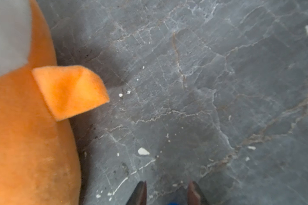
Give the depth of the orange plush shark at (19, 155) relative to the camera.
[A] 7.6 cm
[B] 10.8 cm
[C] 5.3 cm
[A] 7.6 cm
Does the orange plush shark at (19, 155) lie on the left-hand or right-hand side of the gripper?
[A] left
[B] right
[A] left
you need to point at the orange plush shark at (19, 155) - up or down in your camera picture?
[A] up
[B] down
[A] up
